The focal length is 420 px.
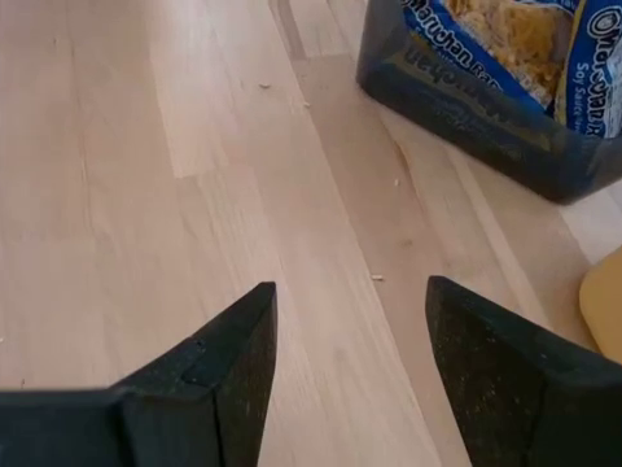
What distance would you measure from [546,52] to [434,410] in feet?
0.690

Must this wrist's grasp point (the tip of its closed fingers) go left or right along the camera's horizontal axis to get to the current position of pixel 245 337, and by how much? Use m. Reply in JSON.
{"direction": "left", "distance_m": 0.021}

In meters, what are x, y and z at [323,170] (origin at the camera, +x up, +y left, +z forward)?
(0.040, -0.008, 0.266)

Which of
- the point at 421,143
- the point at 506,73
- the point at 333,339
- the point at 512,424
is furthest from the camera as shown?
the point at 421,143

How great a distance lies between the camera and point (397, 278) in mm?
242

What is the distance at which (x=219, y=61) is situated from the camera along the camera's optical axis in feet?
0.956

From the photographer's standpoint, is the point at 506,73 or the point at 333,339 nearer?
the point at 333,339

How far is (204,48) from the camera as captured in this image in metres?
0.294

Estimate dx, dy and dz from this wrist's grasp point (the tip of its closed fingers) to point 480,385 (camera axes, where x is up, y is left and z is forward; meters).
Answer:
(-0.010, -0.022, -0.031)

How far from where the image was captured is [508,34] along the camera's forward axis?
0.247 metres

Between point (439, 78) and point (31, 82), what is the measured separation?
0.258m

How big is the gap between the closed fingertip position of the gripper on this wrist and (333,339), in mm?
118

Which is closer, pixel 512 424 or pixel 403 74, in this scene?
pixel 512 424

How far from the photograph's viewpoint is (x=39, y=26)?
280 mm

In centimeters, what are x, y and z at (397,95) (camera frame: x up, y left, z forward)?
(9.4, -5.9, 28.6)

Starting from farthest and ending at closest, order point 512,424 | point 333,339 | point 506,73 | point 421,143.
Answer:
point 421,143 > point 506,73 > point 333,339 > point 512,424

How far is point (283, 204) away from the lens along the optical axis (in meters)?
0.251

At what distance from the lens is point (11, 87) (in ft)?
0.840

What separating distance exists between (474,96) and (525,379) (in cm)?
24.2

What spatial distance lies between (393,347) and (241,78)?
200 mm

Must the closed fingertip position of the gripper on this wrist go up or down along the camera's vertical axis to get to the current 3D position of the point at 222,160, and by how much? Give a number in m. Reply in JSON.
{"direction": "up", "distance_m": 0.063}

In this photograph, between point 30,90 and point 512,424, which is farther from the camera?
point 30,90

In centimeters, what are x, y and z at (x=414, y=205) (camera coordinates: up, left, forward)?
(1.7, -6.5, 26.5)

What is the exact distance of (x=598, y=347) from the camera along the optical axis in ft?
0.796

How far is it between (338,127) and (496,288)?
0.142 meters

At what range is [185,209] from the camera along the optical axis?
0.240 meters

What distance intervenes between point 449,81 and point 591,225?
0.445 ft
